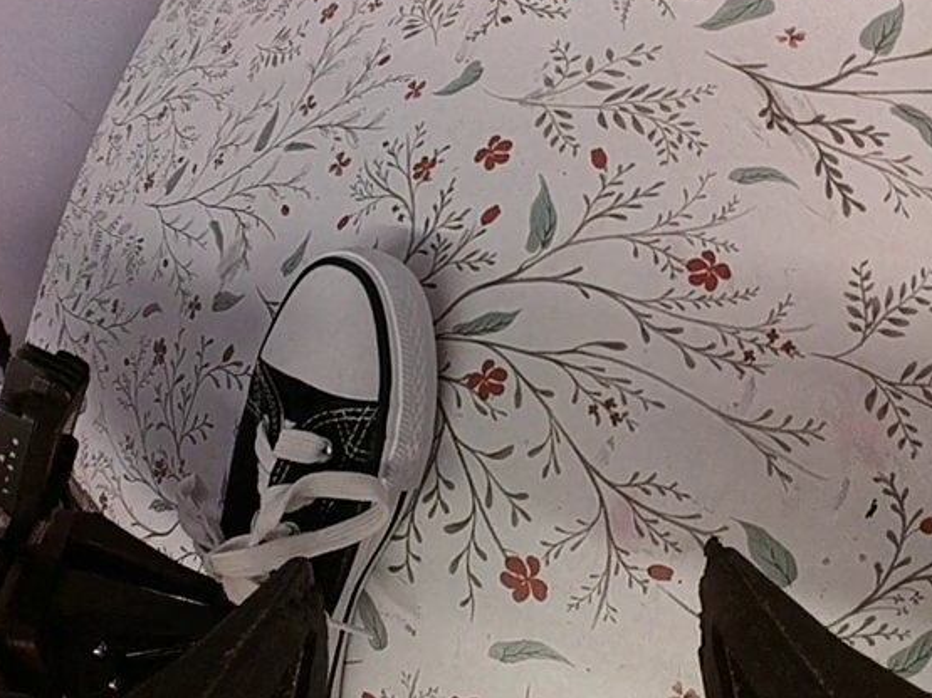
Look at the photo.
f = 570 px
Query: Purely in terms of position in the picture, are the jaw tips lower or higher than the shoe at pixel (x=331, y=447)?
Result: The jaw tips are lower in the picture.
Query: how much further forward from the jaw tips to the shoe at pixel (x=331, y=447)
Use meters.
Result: 0.085 meters.
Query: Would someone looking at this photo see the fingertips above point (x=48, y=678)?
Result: Yes.
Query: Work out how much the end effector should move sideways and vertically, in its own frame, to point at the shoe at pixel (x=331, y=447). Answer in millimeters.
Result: It's 61 millimeters left and 40 millimeters down.
